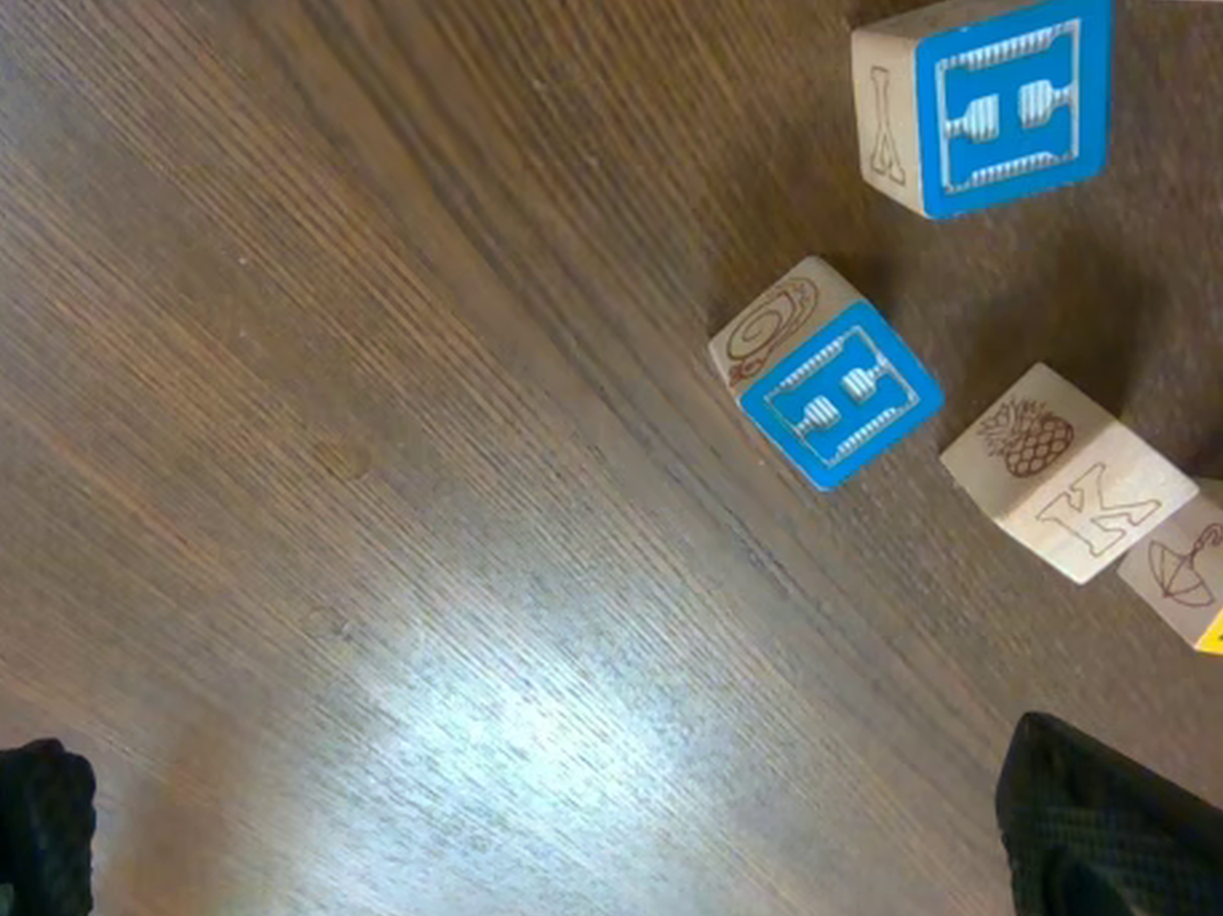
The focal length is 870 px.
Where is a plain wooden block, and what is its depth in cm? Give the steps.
Pixel: (1061, 474)
Opposite edges: (1015, 538), (1114, 419)
Size in pixels = √((1114 - 1015)² + (538 - 419)²) = 155 px
Real size ≈ 3.0 cm
Distance = focal length × real size / size in pixels = 870 × 3.0 / 155 = 16.8 cm
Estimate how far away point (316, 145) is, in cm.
17.2
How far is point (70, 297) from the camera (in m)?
0.188
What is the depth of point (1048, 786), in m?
0.079
